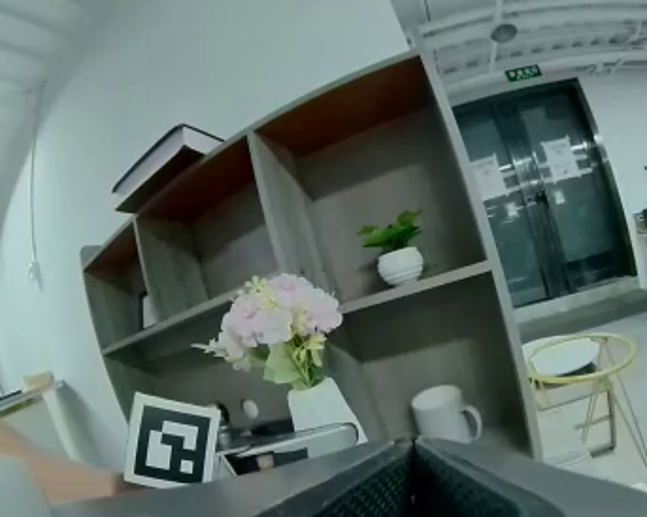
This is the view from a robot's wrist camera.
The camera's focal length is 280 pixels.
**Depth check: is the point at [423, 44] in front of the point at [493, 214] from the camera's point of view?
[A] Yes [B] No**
A

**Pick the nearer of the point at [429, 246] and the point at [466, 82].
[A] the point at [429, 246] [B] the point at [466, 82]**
A

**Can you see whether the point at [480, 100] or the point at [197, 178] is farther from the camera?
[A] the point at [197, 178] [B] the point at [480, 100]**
B

